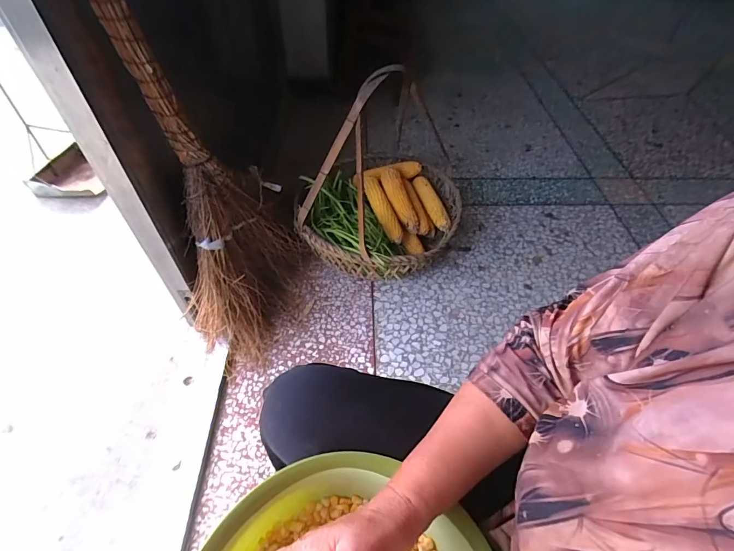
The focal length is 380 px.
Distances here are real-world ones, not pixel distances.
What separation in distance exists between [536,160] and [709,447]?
1563mm

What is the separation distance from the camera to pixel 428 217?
1114 mm

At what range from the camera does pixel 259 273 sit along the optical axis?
3.093 feet

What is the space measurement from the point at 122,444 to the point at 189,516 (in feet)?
0.76

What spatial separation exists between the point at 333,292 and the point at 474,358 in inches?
15.94

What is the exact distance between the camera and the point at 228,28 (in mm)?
1311

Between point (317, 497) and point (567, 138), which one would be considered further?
point (567, 138)

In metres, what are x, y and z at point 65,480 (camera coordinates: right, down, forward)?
(-0.626, 0.425, 0.786)

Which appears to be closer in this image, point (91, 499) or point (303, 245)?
point (91, 499)

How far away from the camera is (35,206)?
4.224ft

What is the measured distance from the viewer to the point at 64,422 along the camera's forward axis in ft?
2.81

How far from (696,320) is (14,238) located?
5.719 ft

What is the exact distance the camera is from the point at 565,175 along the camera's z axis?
148.5 cm

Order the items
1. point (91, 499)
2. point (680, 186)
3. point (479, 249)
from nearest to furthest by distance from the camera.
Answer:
point (91, 499) < point (479, 249) < point (680, 186)

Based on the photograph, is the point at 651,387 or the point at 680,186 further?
the point at 680,186

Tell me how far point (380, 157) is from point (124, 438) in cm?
100.8

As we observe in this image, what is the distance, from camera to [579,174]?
1.48 m

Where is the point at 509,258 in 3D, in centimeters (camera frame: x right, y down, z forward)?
(43.6, -5.1, 115.6)

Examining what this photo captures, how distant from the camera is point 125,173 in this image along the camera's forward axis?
0.58 meters

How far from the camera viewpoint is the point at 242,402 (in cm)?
84.1

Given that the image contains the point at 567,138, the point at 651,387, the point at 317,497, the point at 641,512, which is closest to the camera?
the point at 641,512

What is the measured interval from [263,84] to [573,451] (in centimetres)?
162.1

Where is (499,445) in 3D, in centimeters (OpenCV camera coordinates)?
(12.0, 15.3, 34.3)
